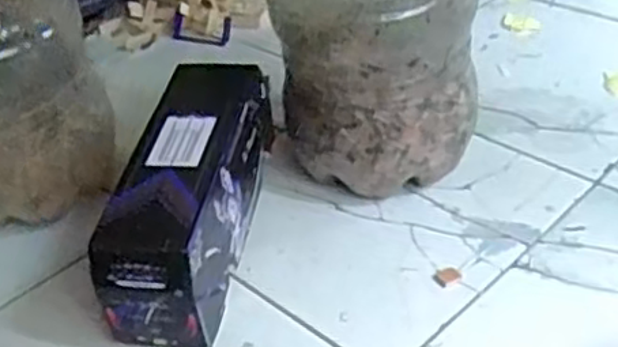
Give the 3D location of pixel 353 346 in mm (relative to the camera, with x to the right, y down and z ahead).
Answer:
(45, 176, 857)

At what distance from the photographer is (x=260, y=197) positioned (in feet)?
3.351

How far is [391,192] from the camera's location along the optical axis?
3.377ft

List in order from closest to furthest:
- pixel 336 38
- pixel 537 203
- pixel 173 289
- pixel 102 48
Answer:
1. pixel 173 289
2. pixel 336 38
3. pixel 537 203
4. pixel 102 48

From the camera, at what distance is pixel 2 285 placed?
103.3 cm

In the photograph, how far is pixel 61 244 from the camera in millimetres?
1083

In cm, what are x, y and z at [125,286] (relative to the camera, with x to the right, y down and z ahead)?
(-17.4, 10.7, 79.3)

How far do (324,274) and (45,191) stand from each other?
355mm

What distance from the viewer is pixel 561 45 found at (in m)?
1.269

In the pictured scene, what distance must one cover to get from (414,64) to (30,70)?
0.428m

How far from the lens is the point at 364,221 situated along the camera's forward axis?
995 millimetres

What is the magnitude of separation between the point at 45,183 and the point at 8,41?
0.607ft

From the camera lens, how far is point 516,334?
852 mm

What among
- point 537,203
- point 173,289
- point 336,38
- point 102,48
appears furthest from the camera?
point 102,48

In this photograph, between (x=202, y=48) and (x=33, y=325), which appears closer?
(x=33, y=325)

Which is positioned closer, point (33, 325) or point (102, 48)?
point (33, 325)

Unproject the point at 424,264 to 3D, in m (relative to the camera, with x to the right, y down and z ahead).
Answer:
(0.128, 0.101, 0.936)

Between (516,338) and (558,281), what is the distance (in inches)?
3.68

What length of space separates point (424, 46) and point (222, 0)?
64.5cm

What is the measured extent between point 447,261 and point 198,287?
0.293m

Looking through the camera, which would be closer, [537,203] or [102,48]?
[537,203]

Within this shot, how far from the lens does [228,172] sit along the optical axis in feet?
2.903

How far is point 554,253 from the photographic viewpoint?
935 mm
